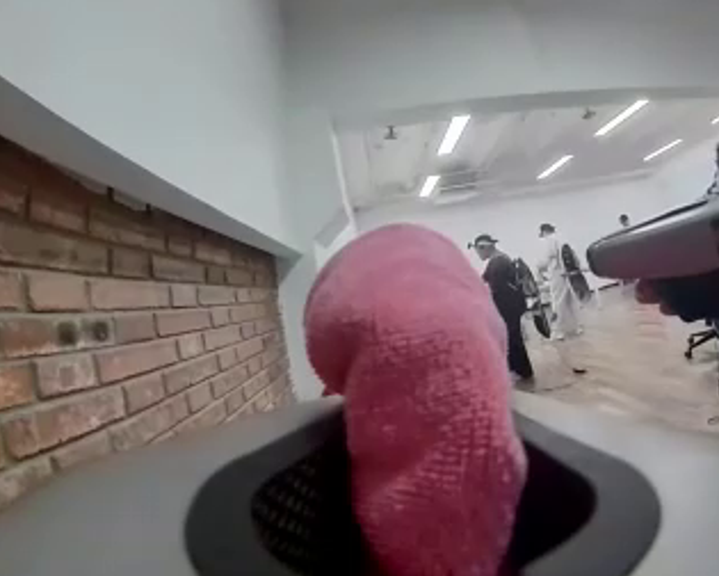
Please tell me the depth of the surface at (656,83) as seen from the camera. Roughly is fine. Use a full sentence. The distance between the lens and the surface at (656,83) is 60in.
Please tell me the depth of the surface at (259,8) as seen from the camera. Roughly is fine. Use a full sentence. The distance between the lens and the surface at (259,8) is 43in.
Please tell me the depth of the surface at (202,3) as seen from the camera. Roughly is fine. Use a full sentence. The distance between the lens and the surface at (202,3) is 24in.
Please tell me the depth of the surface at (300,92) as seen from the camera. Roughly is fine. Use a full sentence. The distance between the lens and the surface at (300,92) is 62in.
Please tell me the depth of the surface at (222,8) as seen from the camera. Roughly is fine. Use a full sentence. The distance between the lens and the surface at (222,8) is 29in.
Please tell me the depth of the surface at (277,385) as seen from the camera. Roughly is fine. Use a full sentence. The distance between the lens and the surface at (277,385) is 51in.
